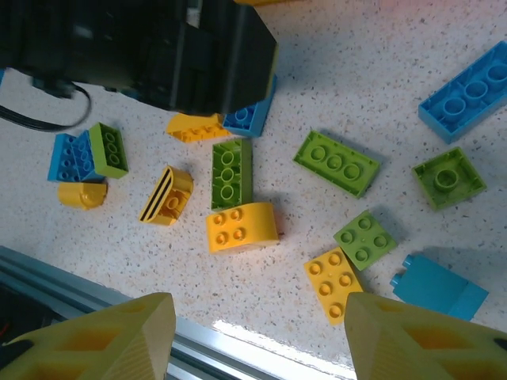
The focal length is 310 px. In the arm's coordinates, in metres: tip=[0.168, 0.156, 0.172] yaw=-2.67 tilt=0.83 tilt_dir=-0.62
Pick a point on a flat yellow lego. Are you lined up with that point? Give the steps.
Flat yellow lego: pixel (337, 283)
Going straight down, the gripper lands at: (349, 288)
Offset right in the image ~ -0.008 m
Offset up in the image ~ 0.003 m
Image right, in the arm's axes = (cos(yaw), sin(yaw)) = (cos(-2.67), sin(-2.67)) = (-0.891, -0.454)
Image up, in the arm's axes = (-sin(yaw), cos(yaw)) = (0.454, -0.891)
Move = offset right * image right + offset up * image up = -0.008 * (-0.891, -0.454) + 0.003 * (0.454, -0.891) = (0.008, 0.001) m
Target = tip + move = (0.168, 0.156) + (0.008, 0.001) = (0.176, 0.157) m
Length of the move = sqrt(0.008**2 + 0.001**2) = 0.008 m
Lined up (within 0.02 m)? 0.008 < 0.02, so yes
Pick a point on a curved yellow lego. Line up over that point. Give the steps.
Curved yellow lego: pixel (242, 226)
Going straight down, the gripper lands at: (349, 288)
Offset right in the image ~ -0.076 m
Offset up in the image ~ 0.047 m
Image right, in the arm's axes = (cos(yaw), sin(yaw)) = (cos(-2.67), sin(-2.67)) = (-0.891, -0.454)
Image up, in the arm's axes = (-sin(yaw), cos(yaw)) = (0.454, -0.891)
Move = offset right * image right + offset up * image up = -0.076 * (-0.891, -0.454) + 0.047 * (0.454, -0.891) = (0.089, -0.007) m
Target = tip + move = (0.168, 0.156) + (0.089, -0.007) = (0.257, 0.149) m
Length of the move = sqrt(0.089**2 + (-0.007)**2) = 0.089 m
Lined up before moving (within 0.02 m)? 0.089 >= 0.02, so no
